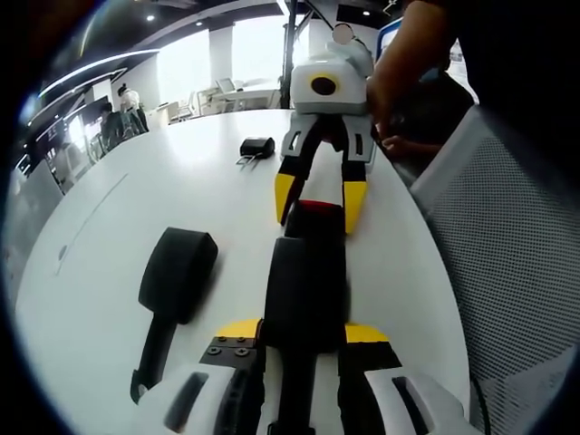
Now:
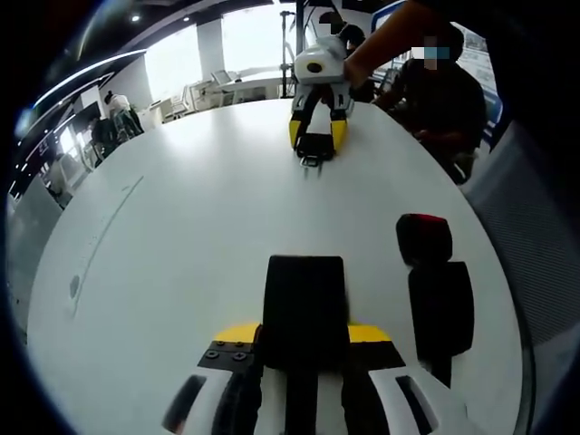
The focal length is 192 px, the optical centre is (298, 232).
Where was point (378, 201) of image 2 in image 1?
hidden
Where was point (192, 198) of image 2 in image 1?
[149, 188]
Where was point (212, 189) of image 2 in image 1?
[165, 181]
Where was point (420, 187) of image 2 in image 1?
hidden
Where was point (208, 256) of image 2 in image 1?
[142, 228]
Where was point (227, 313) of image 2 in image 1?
[137, 267]
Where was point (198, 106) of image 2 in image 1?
[205, 111]
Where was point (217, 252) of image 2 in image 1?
[148, 225]
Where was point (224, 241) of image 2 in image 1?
[155, 218]
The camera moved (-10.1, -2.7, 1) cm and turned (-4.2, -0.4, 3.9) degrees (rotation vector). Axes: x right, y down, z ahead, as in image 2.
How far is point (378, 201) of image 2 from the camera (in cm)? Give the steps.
Match in image 1: hidden, so can't triangulate
Depth by eye ≈ 20.7 cm
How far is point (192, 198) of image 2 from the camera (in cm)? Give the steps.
Match in image 1: (149, 188)
Lens distortion: too large to triangulate
Depth by eye ≈ 21.5 cm
